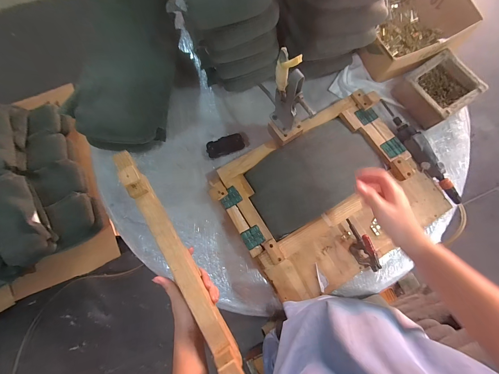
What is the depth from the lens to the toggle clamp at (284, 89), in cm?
50.7
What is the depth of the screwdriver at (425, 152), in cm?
65.8
